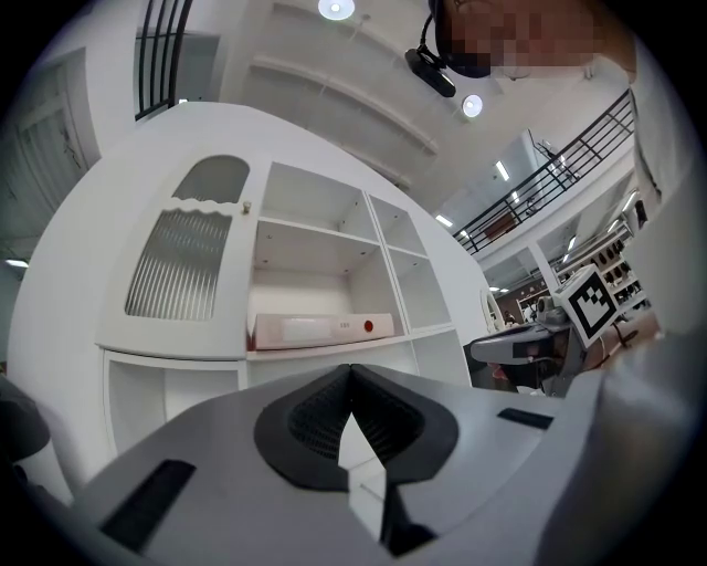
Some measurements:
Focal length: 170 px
Prompt: I want to know how far the flat box seen at 320,326 is from the camera.
Response: 29.8cm

Prompt: Depth to the surface at 359,263, please.
Response: 61.8cm

Prompt: Range to the surface at 272,226?
Response: 37.7cm

Prompt: Estimate the camera's range to the surface at 301,342.
Response: 26.9cm

Prompt: farther from camera: the surface at 432,145 or the surface at 455,285?
Response: The surface at 432,145

